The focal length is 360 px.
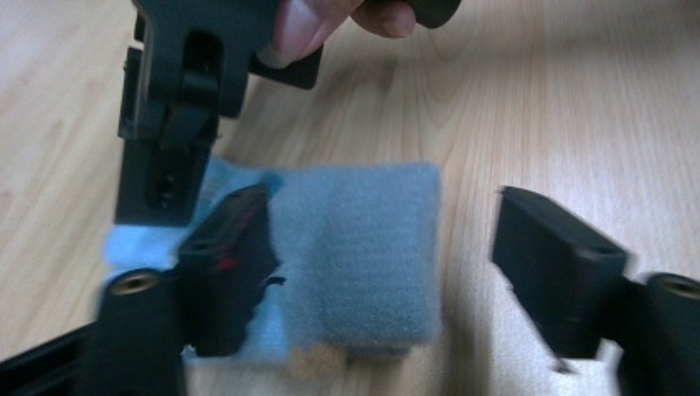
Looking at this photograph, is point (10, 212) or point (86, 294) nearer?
point (86, 294)

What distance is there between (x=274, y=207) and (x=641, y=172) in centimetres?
14.0

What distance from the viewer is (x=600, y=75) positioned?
16.5 centimetres

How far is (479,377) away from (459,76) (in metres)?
0.136

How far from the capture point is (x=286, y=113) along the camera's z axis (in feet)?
0.615

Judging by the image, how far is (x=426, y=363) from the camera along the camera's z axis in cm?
11.7

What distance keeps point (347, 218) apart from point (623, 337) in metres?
0.070

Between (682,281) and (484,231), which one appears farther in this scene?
(484,231)

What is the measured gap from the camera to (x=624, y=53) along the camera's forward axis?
0.169 meters

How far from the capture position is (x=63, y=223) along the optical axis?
176mm

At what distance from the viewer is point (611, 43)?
17.4 centimetres

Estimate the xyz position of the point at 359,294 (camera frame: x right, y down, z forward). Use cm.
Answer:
(0.2, 2.6, 9.6)

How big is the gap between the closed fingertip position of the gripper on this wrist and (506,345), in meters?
0.058

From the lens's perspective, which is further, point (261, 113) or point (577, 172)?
point (261, 113)

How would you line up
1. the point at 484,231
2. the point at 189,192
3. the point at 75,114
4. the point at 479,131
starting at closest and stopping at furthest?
the point at 189,192
the point at 484,231
the point at 479,131
the point at 75,114

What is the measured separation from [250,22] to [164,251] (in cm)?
9.4

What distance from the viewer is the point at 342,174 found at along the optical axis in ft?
0.400

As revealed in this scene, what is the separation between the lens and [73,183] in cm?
18.9

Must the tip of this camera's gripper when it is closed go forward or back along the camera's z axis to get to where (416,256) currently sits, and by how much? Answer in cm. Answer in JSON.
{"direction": "back", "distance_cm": 1.8}

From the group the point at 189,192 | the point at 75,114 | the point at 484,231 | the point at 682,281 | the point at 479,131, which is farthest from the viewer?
the point at 75,114

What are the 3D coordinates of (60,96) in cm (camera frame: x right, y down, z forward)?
(-18.9, -6.7, 23.2)

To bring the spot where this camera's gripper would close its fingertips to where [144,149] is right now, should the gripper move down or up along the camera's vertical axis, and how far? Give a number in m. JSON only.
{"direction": "up", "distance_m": 0.021}

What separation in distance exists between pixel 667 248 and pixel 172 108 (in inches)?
6.35

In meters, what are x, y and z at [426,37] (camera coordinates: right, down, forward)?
(0.043, -0.090, 0.199)

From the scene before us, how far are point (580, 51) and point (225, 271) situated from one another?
7.60 inches

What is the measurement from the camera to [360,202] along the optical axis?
0.110 metres

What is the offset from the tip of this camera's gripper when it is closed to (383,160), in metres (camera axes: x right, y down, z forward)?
(0.005, -0.024, 0.047)
